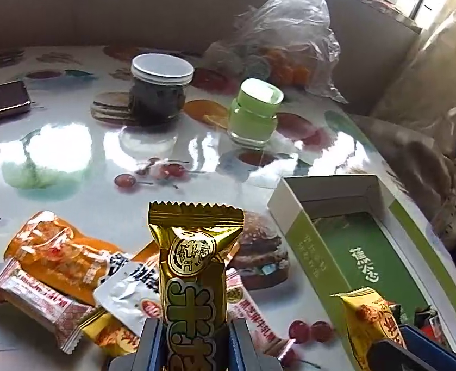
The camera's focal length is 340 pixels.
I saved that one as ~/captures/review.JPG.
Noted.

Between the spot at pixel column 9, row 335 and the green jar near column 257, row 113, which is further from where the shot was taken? The green jar near column 257, row 113 is more distant.
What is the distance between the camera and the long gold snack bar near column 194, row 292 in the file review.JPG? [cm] 10.9cm from the camera.
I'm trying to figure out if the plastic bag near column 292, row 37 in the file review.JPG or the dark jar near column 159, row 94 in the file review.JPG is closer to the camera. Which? I'd say the dark jar.
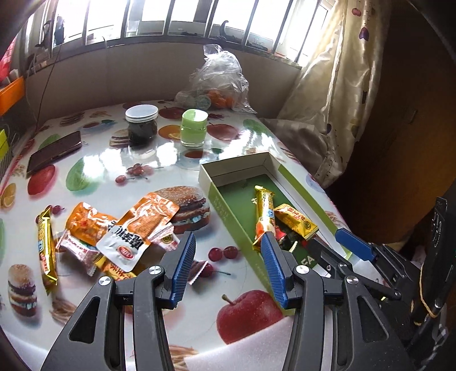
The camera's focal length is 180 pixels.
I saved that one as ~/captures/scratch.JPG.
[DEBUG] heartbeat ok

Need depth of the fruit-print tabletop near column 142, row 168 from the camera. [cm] Around 28.0cm.
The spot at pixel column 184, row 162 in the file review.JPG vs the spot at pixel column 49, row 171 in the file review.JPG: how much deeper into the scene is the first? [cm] It's 6.0cm deeper.
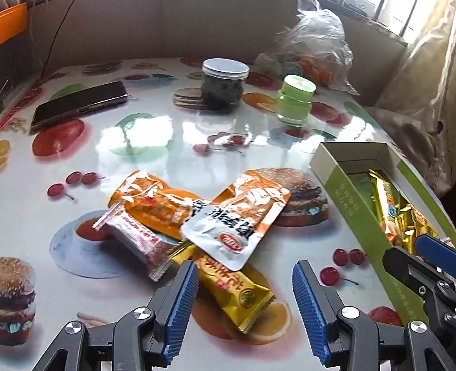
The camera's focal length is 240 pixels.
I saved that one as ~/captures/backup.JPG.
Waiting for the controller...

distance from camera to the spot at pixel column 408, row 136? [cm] About 56.3cm from the camera.
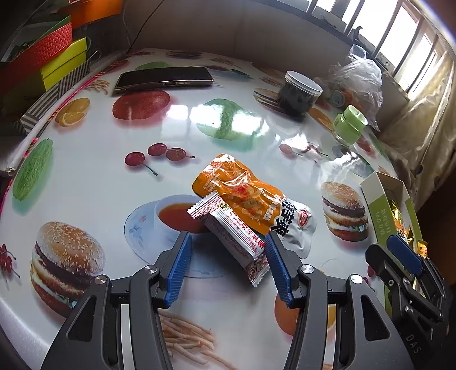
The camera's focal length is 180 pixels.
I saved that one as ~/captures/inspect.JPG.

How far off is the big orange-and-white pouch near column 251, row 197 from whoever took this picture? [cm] 15.1cm, roughly.
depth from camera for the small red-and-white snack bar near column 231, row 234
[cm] Its depth is about 11.7cm.
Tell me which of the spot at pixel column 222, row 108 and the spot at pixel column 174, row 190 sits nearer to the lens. The spot at pixel column 174, row 190 is the nearer one.
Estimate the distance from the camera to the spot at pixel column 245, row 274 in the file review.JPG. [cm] It's 25.4cm away.
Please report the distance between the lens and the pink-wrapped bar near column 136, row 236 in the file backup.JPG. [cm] Around 17.1cm.
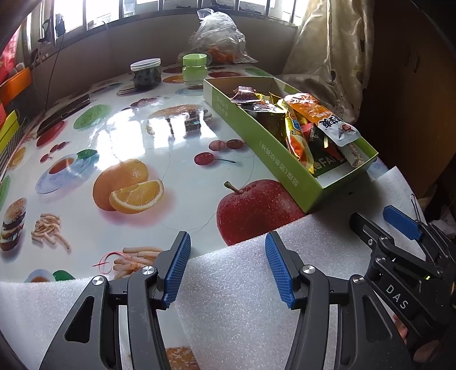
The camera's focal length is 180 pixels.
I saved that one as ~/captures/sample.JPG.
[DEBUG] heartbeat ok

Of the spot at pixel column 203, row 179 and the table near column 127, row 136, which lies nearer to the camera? That would be the spot at pixel column 203, row 179.
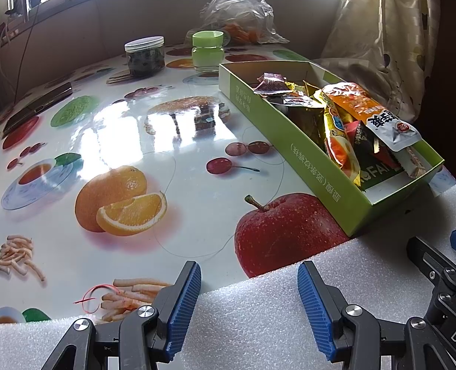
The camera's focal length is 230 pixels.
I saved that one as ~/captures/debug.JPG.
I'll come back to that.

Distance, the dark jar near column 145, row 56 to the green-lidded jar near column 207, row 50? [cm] Around 10.8cm, point to point.
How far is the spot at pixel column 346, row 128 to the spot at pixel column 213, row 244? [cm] Estimated: 16.4cm.
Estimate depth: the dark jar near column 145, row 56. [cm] It's roughly 33.2cm from the lens.
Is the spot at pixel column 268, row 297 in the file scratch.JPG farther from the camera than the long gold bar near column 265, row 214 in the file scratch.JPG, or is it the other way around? The long gold bar near column 265, row 214 in the file scratch.JPG, it's more distant.
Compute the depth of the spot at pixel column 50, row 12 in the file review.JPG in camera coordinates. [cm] Depth: 46.9cm.
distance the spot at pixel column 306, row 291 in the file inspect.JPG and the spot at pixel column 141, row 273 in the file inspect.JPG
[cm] My estimate is 7.8cm.
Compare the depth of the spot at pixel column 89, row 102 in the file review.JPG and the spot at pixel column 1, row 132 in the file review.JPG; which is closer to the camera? The spot at pixel column 1, row 132 in the file review.JPG is nearer.
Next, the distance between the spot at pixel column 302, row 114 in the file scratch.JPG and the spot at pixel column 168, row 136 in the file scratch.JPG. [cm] Looks like 61.1cm.
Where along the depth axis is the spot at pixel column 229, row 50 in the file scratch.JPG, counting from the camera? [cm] Roughly 47.0cm from the viewpoint.
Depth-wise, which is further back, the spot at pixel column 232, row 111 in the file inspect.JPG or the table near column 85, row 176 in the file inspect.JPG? Probably the spot at pixel column 232, row 111 in the file inspect.JPG.
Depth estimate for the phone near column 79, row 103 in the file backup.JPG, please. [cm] Looks like 30.9cm.
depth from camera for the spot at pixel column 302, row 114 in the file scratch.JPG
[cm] Roughly 68.1cm.
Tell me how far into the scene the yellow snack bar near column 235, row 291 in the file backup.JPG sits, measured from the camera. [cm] About 15.5cm from the camera.
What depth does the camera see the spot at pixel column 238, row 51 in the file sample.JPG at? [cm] It's about 41.3cm away.
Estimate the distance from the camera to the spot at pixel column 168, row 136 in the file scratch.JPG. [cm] About 35.7cm.
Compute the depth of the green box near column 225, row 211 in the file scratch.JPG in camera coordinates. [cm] I'd estimate 23.0cm.
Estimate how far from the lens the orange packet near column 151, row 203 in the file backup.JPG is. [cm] Looks like 20.8cm.
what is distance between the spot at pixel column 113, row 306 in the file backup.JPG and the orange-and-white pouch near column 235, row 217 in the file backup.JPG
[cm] 12.3cm
